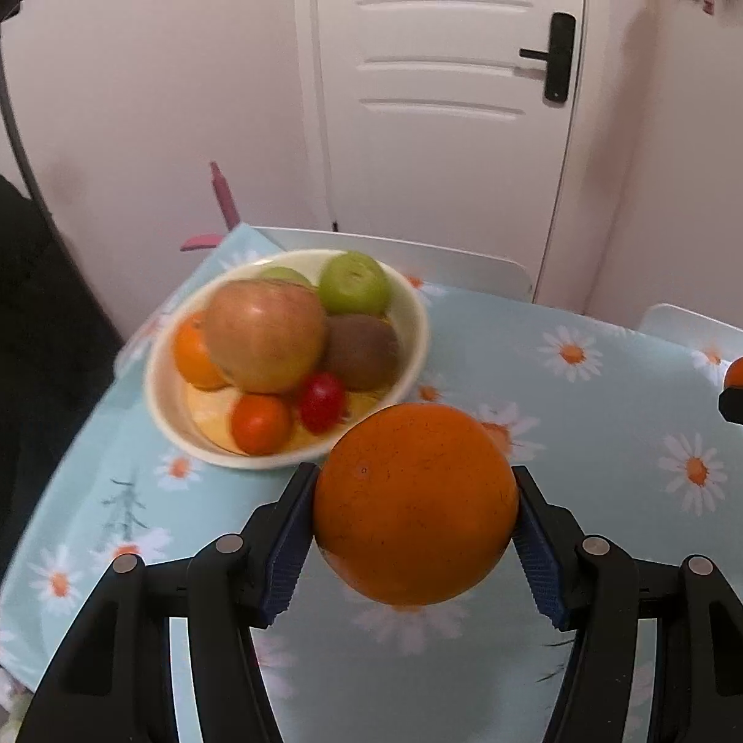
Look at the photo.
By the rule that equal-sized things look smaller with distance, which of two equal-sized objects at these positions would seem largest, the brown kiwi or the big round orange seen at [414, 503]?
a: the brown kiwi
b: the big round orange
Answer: b
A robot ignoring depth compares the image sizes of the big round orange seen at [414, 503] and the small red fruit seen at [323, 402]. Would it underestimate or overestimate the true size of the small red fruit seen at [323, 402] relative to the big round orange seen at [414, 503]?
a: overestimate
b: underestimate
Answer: b
